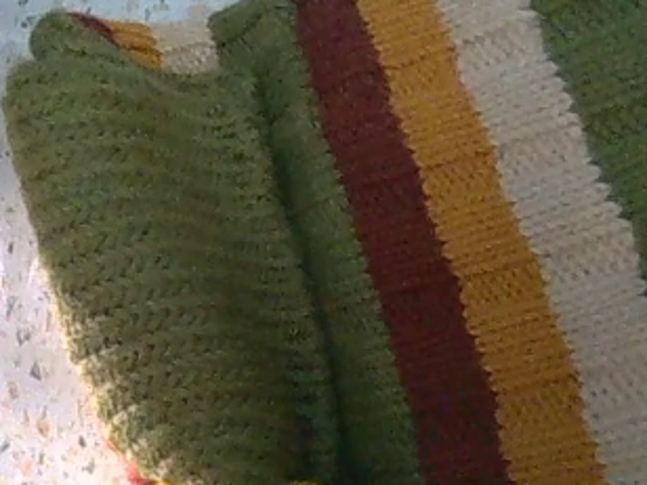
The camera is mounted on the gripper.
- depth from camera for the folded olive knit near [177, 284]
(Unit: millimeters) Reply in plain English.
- 89 mm from the camera.
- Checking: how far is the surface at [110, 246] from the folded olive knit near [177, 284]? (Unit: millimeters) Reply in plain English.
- Around 8 mm.
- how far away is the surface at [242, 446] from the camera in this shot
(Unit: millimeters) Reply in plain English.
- It's about 85 mm away.
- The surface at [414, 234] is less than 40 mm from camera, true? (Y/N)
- N
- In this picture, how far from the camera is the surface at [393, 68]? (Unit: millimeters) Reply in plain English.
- Its depth is about 103 mm.
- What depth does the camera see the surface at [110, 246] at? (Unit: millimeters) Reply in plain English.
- 88 mm or so.
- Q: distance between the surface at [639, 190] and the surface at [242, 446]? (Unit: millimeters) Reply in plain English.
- roughly 49 mm
